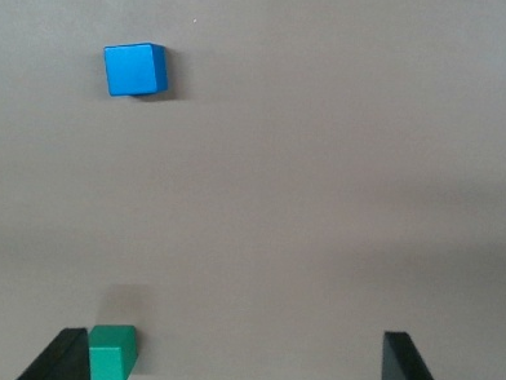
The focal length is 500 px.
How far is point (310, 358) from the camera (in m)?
0.61
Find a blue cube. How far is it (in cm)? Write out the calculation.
Pixel: (133, 69)
Endpoints: (106, 73), (166, 67)
Apparent size = sqrt((166 - 106)^2 + (73 - 67)^2) = 60 px
Real size: about 6.0 cm
Depth = focal length * real size / apparent size = 500 * 6.0 / 60 = 50.0 cm
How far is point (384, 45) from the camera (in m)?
0.53
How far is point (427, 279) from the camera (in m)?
0.58
